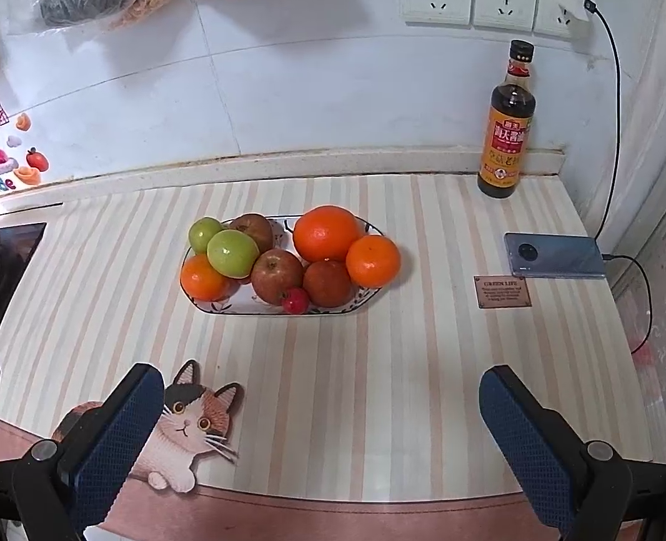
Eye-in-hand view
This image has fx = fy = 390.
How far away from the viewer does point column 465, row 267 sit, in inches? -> About 19.4 in
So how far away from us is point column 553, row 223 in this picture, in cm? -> About 52.2 cm
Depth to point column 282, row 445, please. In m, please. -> About 0.380 m
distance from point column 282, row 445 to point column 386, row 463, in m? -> About 0.111 m
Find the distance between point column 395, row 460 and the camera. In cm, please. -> About 36.1 cm
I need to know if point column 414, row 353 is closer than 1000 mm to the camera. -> Yes
